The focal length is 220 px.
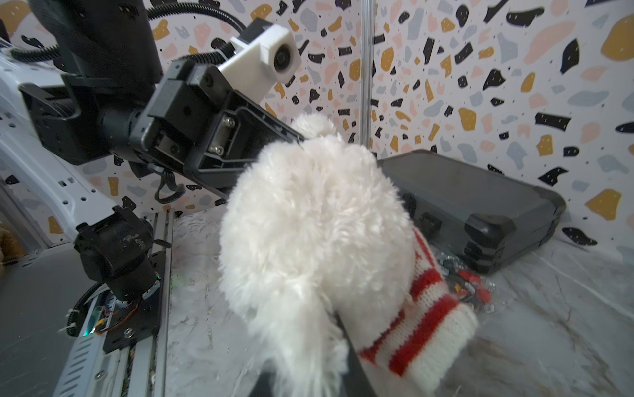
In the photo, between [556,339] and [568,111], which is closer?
[556,339]

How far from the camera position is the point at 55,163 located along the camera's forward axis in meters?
0.316

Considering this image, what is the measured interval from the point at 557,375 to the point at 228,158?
42.4 centimetres

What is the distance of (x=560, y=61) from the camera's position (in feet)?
1.375

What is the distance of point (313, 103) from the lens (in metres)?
0.782

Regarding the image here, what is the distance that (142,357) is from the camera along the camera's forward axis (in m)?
0.317

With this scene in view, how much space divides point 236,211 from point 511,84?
0.656m

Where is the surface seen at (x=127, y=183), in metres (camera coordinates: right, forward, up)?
(-0.501, 0.607, 0.032)

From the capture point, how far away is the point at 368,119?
2.886 ft

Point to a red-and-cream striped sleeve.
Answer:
[428, 327]

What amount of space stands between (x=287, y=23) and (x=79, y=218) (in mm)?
670

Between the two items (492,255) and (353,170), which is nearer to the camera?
(353,170)

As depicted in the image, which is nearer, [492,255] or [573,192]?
[492,255]

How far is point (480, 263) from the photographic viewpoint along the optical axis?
0.364 metres

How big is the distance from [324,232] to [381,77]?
0.841 meters

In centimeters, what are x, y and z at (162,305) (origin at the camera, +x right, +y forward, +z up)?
(-26.0, 38.8, -17.8)

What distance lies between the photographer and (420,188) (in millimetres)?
459

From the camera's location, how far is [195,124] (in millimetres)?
151
